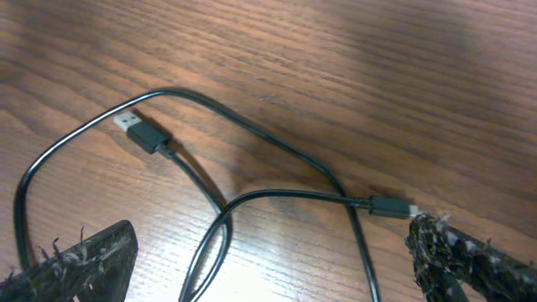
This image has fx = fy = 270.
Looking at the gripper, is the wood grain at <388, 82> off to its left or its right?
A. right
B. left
A
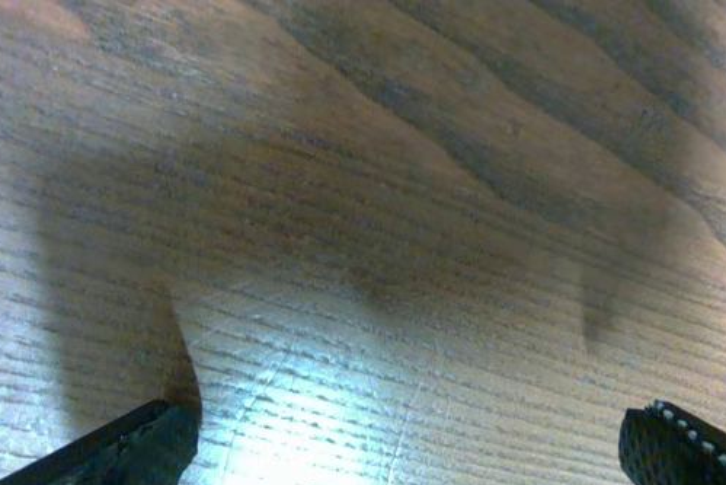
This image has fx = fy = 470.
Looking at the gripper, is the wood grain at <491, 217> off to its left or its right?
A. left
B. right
B
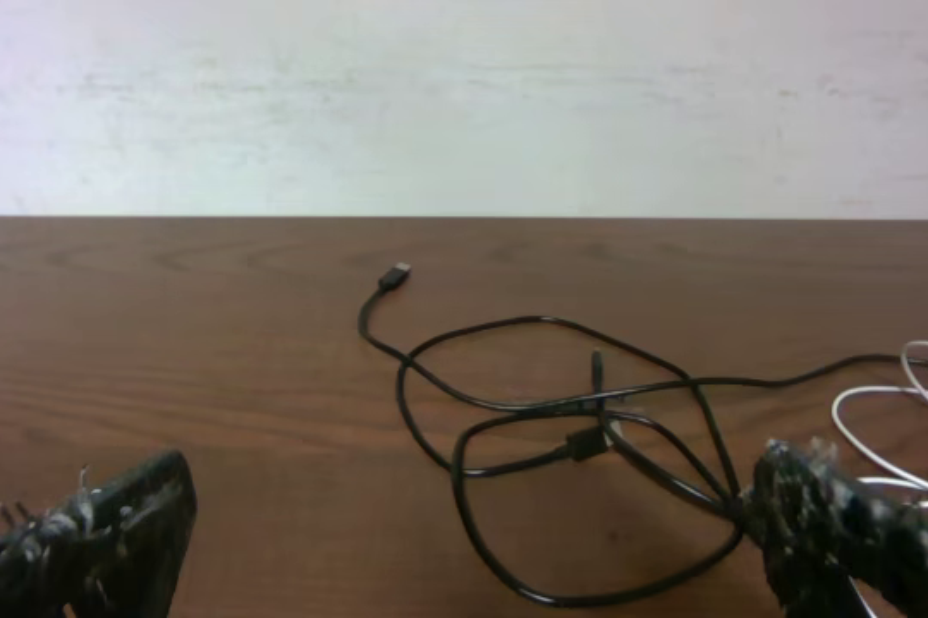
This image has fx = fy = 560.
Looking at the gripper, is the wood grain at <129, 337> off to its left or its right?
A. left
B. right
A
